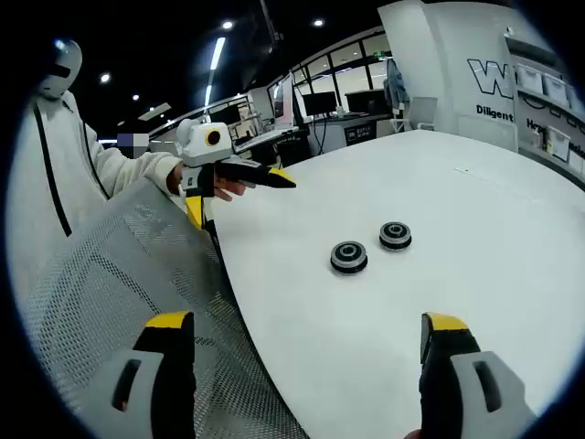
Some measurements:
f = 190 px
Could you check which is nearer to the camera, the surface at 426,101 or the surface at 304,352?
the surface at 304,352
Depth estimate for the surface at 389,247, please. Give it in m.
0.225 meters
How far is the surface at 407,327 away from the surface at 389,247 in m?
0.108 meters
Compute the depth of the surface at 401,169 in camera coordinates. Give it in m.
0.432 meters
